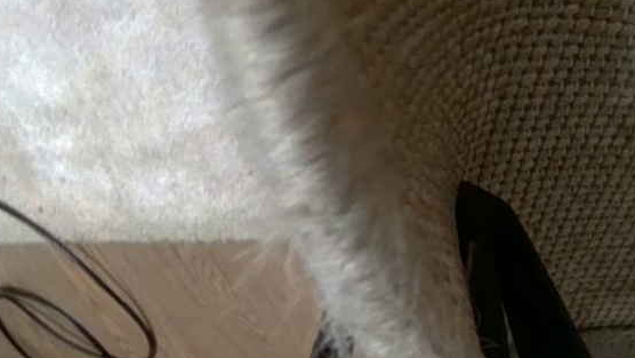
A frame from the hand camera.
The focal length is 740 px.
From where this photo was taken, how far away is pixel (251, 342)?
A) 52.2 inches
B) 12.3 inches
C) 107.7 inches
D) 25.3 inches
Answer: D
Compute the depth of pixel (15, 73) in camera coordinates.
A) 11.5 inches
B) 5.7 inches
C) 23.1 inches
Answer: C
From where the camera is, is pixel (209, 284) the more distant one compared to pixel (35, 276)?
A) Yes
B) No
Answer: B
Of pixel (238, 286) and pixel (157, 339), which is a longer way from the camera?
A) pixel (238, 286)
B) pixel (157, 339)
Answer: B
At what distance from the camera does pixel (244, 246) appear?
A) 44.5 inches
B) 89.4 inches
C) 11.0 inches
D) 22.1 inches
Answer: D
